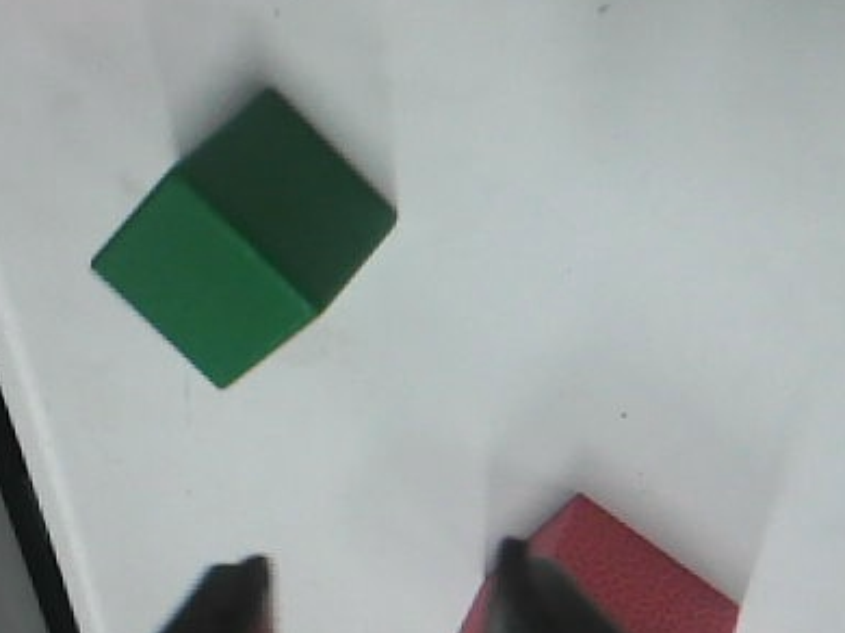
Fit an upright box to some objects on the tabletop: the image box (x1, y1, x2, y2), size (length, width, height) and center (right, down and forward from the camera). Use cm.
1. green block: [93, 91, 394, 388], [4.8, 4.6, 5.1], [-4.2, -2.2, 27.3] cm

